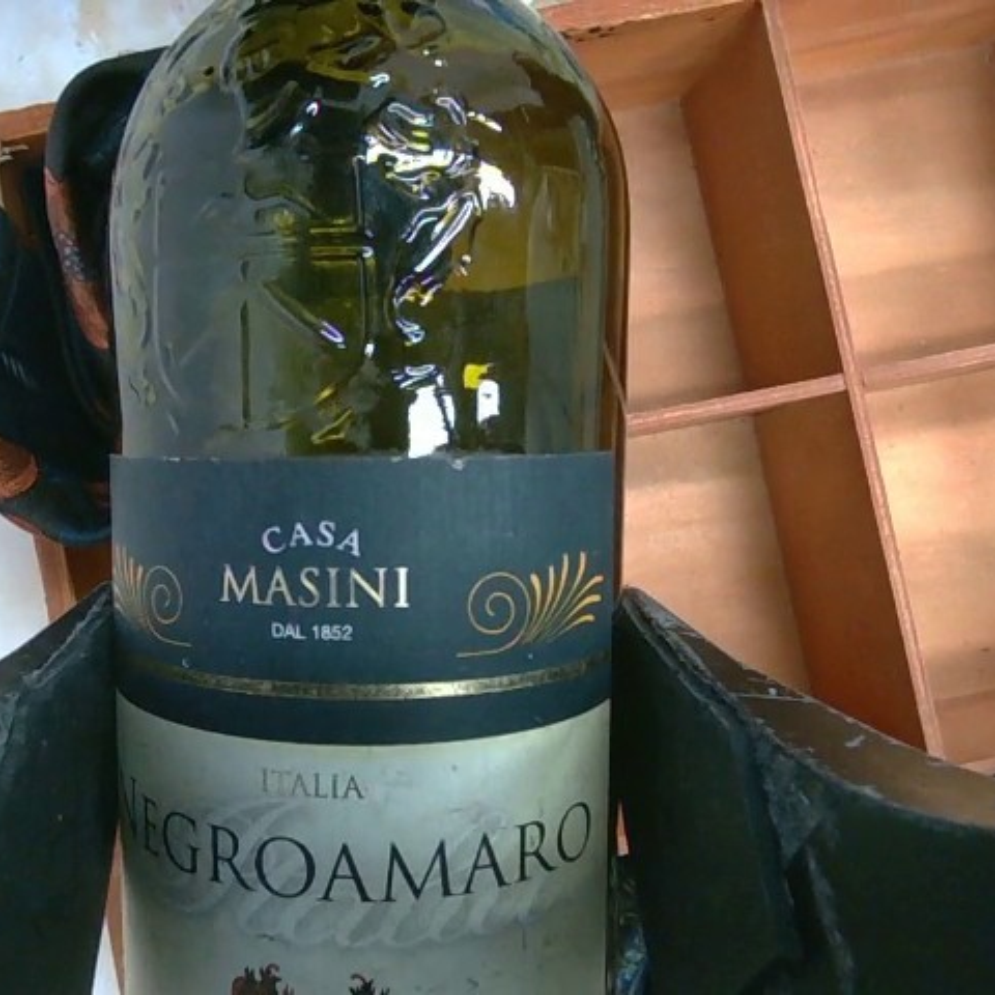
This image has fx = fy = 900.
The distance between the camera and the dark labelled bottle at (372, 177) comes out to 9.7 centimeters.
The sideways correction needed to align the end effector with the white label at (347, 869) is 0.3 centimeters left.
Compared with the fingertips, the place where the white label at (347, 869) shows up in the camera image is lower.
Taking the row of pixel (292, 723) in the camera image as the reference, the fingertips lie above it.
